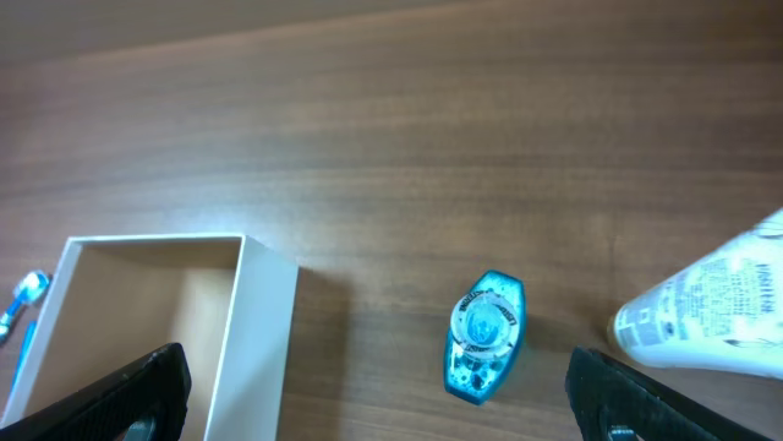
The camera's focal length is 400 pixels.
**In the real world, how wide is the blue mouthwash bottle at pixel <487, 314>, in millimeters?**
about 32 millimeters

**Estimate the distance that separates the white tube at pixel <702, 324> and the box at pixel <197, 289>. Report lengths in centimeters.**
about 43.0 centimeters

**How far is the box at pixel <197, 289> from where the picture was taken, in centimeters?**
about 42.6 centimeters

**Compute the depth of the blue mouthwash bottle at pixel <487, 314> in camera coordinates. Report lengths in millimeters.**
about 185 millimeters

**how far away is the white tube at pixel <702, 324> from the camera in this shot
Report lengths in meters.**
about 0.194 meters

